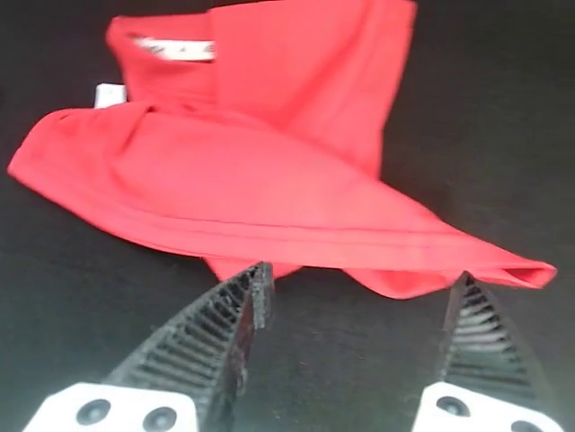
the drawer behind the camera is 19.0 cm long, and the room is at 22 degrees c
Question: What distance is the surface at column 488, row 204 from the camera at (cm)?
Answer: Approximately 24.4 cm.

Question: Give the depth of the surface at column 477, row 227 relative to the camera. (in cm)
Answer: Roughly 24.4 cm from the viewpoint.

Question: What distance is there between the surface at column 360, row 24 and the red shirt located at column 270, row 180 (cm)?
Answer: It comes to 11.3 cm.

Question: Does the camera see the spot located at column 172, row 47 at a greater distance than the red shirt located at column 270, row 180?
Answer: yep

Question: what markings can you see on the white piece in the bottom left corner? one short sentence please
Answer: it has two dark round spots side by side.

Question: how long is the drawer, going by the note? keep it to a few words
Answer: 19.0 cm

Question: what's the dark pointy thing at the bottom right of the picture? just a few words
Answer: a gripper finger

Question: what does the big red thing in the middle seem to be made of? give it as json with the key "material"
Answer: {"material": "fabric"}

